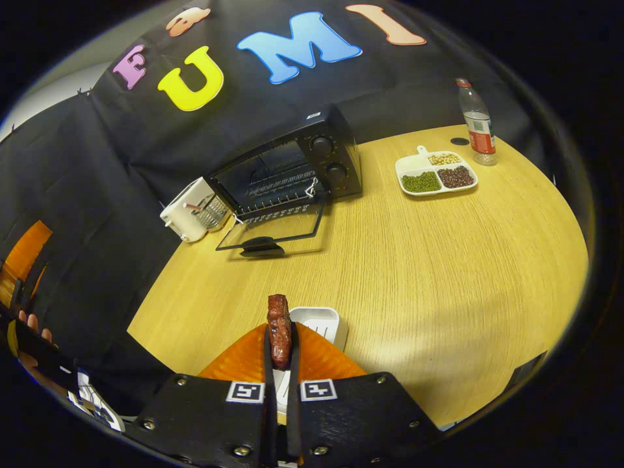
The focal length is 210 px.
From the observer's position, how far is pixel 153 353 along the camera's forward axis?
0.981ft

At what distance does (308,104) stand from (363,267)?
1.929 feet

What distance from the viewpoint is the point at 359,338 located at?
0.703ft

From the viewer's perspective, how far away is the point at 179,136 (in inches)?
26.43

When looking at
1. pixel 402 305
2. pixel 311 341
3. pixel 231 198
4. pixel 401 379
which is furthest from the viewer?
pixel 231 198

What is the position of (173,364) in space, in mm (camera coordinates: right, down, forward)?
(-256, 293, 263)

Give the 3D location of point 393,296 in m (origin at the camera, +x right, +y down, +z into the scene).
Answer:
(0.104, 0.086, 0.238)

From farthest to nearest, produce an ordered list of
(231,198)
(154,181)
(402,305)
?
(154,181) → (231,198) → (402,305)

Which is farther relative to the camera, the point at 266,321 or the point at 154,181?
the point at 154,181

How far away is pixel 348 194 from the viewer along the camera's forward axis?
16.53 inches

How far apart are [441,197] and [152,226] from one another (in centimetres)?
125.9

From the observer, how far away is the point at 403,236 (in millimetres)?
299

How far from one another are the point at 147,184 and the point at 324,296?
1193 mm

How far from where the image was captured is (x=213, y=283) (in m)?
0.411

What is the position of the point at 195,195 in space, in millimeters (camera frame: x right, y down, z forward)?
(-361, -143, 579)

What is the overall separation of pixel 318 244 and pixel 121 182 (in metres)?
1.104

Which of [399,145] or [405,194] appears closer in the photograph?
[405,194]

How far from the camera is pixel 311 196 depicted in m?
0.394

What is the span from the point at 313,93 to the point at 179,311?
2.593 ft

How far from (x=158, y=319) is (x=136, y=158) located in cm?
95.1

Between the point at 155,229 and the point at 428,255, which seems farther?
the point at 155,229

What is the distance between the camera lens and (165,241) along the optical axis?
0.984 m

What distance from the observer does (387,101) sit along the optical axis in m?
0.493
